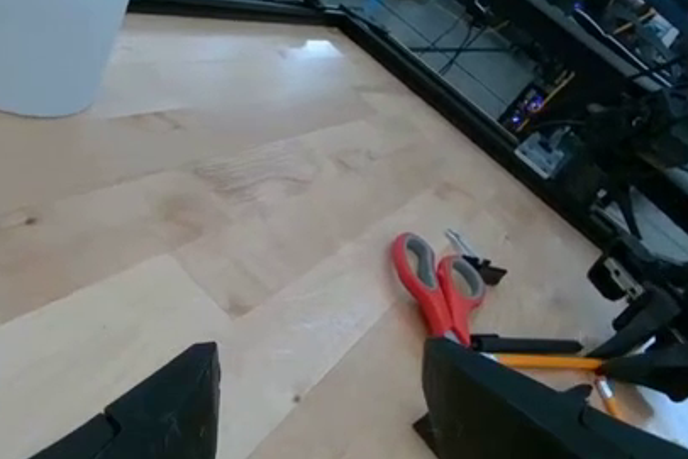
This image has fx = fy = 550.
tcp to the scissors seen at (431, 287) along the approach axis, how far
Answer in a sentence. The forward offset of the scissors seen at (431, 287) from the gripper's fingertips along the tool axis is 9 in.
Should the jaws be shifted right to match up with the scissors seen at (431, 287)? Yes
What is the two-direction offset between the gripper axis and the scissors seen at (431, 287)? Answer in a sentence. Aligning the claw with the scissors seen at (431, 287) in the end effector's frame takes 4 in right and 3 in down.
